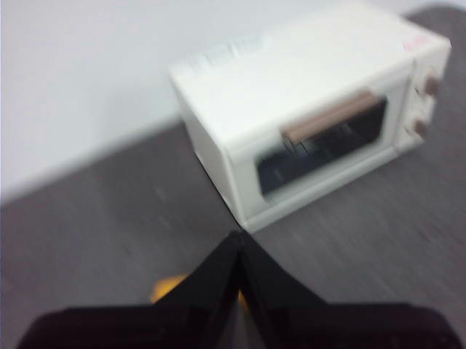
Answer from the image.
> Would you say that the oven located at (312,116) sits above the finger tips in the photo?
Yes.
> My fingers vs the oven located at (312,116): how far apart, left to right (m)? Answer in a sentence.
The lateral shift required before the jaws line up with the oven located at (312,116) is 0.093m right.
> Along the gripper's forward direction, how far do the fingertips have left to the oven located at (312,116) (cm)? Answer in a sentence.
Measured along the approach axis, the fingertips are short of the oven located at (312,116) by 31.5cm.
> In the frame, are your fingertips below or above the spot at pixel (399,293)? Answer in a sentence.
The fingertips appear above the spot at pixel (399,293) in the frame.
